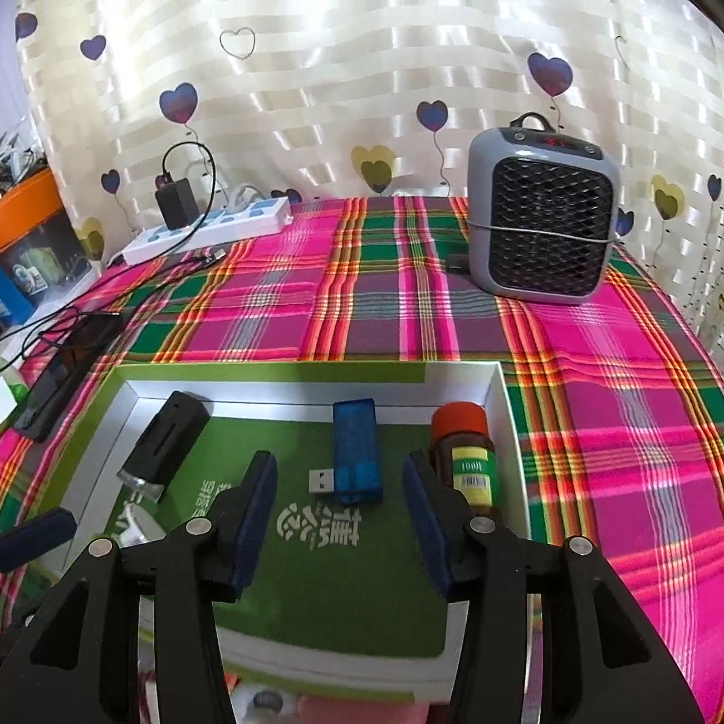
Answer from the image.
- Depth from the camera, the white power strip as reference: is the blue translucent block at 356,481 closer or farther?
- closer
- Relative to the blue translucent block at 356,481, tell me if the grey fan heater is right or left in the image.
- right
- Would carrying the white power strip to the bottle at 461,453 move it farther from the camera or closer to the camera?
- closer
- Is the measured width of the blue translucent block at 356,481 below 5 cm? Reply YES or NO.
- YES
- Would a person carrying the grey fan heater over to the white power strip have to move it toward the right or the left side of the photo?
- left
